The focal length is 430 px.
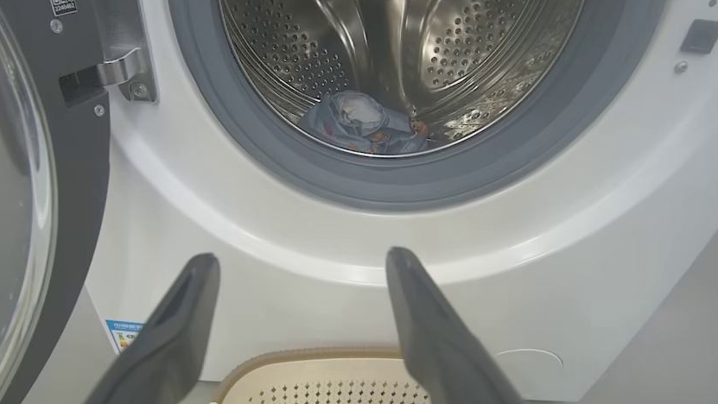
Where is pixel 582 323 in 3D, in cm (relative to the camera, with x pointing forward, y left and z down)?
(45.9, -22.3, 12.2)

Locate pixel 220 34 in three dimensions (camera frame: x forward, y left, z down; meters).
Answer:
(0.284, 0.095, -0.116)

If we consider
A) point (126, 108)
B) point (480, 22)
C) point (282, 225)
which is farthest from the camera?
point (480, 22)

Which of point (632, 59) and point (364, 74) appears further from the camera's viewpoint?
point (364, 74)

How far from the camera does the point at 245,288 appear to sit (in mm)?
407

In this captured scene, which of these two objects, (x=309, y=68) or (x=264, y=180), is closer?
(x=264, y=180)

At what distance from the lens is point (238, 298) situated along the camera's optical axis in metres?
0.415

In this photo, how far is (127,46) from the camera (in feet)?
0.876

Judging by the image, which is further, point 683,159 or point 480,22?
point 480,22

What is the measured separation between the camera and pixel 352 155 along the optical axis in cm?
38.7

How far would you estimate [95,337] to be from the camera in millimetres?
558

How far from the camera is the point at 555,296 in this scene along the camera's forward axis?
0.431 m

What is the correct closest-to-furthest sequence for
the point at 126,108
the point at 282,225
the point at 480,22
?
the point at 126,108
the point at 282,225
the point at 480,22

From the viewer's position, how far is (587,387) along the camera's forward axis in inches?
21.26

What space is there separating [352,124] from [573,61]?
0.247 meters

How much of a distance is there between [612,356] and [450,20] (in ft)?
1.450

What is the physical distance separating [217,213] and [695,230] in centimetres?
40.4

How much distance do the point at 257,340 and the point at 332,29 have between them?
1.327 feet

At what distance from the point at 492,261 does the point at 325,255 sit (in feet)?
0.497

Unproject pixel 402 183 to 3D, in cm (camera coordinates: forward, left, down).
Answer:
(36.8, -3.6, -1.6)

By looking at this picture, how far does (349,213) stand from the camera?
0.380 m

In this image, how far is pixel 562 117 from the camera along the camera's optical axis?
1.086ft

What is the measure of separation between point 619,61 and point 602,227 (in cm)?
14.0
